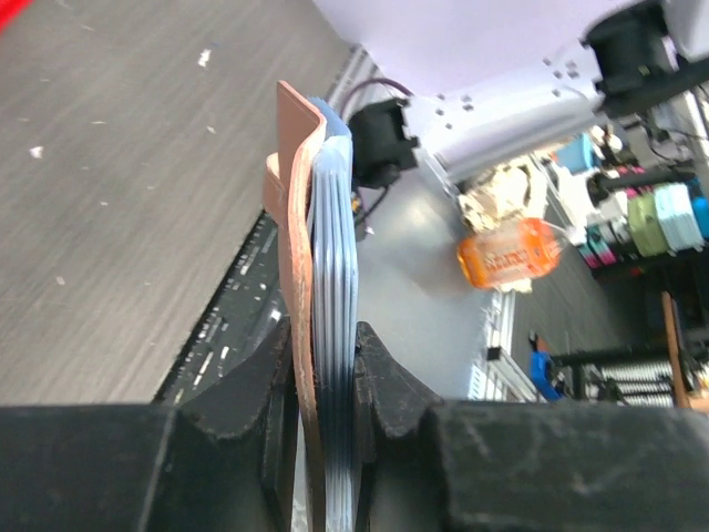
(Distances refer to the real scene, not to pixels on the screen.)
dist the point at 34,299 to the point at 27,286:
1.1 cm
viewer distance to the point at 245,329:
48.1 cm
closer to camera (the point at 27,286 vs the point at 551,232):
the point at 27,286
